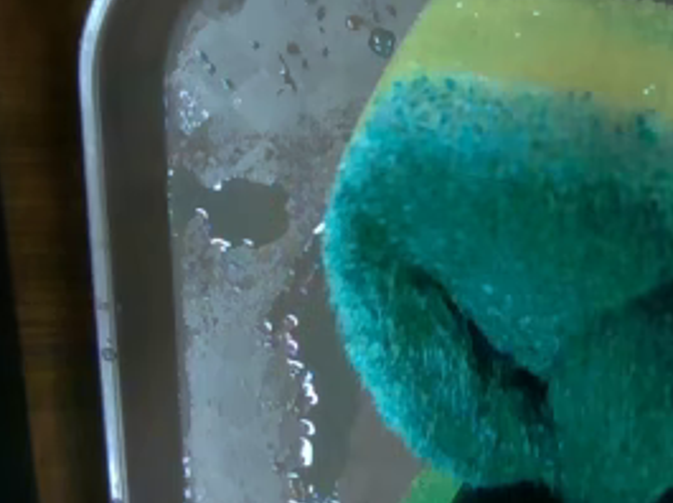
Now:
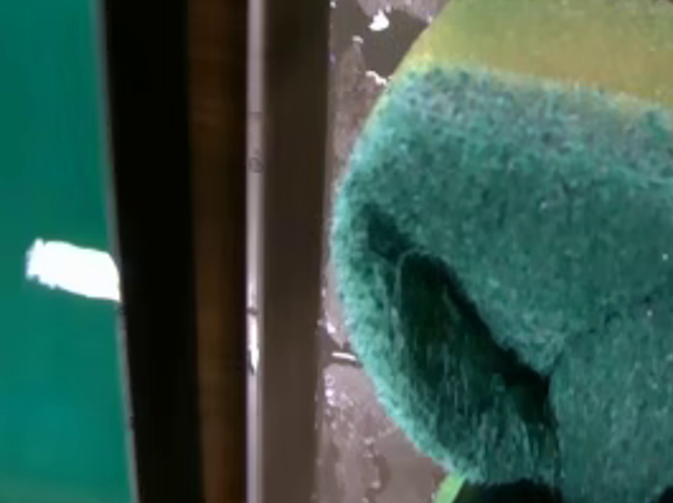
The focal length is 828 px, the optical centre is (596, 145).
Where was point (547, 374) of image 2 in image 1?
moved
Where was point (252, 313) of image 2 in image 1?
out of view
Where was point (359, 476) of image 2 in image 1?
out of view
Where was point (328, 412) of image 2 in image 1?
out of view
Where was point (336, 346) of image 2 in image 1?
out of view
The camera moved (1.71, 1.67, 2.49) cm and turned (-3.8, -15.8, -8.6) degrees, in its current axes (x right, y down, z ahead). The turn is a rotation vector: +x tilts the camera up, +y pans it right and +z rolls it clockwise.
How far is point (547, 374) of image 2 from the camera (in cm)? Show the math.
Same point in image 1: it moved, so can't triangulate
Depth by eye ≈ 7.4 cm
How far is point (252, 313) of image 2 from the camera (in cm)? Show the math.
Same point in image 1: out of view, so can't triangulate
Depth by eye ≈ 21.0 cm
